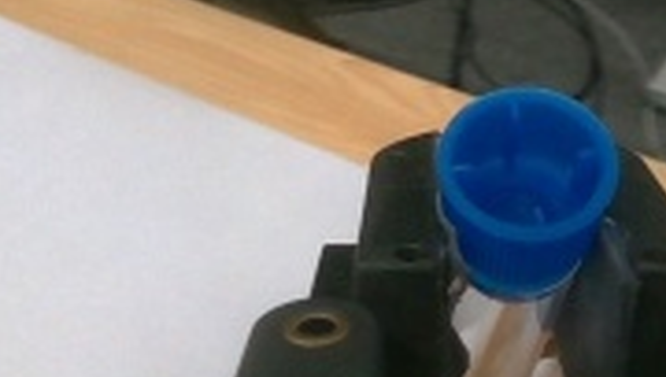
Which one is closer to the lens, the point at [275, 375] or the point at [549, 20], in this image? point at [275, 375]
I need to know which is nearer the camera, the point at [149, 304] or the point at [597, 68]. point at [149, 304]
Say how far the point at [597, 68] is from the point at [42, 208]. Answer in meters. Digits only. 1.286
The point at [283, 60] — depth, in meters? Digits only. 0.489
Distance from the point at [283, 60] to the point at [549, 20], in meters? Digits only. 1.249
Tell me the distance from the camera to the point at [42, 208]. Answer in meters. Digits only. 0.383
